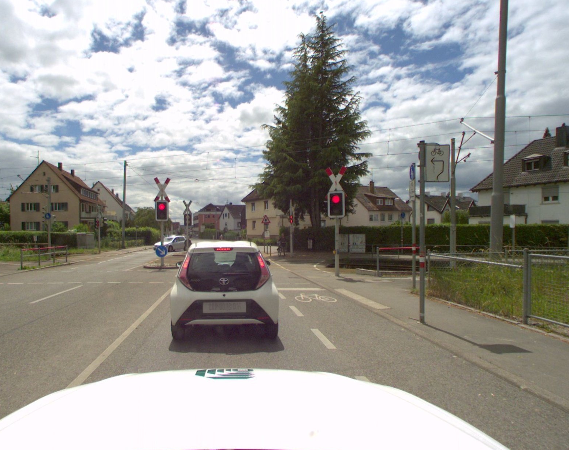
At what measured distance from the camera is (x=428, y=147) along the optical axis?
6624 millimetres

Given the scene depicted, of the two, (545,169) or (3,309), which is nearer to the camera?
(3,309)

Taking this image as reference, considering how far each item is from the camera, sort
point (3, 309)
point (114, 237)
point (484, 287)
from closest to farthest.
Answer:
1. point (3, 309)
2. point (484, 287)
3. point (114, 237)

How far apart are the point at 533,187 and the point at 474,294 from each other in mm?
34771

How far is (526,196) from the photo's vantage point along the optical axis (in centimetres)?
3766

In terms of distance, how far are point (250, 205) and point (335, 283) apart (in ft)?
153

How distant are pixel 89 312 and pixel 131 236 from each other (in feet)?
159

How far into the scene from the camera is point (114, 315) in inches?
253

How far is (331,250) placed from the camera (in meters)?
28.5

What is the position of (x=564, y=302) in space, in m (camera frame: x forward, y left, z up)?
(8.03, -5.30, -1.51)

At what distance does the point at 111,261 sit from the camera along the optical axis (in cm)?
2057

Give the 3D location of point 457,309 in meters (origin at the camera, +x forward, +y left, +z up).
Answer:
(7.64, -3.25, -1.64)

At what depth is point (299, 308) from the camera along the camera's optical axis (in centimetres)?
756

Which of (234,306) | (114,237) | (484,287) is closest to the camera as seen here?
(234,306)

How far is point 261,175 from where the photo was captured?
1073 inches

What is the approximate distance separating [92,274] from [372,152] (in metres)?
22.0

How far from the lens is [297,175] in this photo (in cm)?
2531

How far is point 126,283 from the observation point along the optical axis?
35.7ft

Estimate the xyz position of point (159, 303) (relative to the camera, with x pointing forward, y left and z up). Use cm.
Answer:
(773, 290, -178)

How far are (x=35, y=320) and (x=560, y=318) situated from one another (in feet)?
29.4

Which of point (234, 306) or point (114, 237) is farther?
point (114, 237)

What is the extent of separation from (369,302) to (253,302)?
418 centimetres

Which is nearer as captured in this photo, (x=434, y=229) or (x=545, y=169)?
(x=434, y=229)
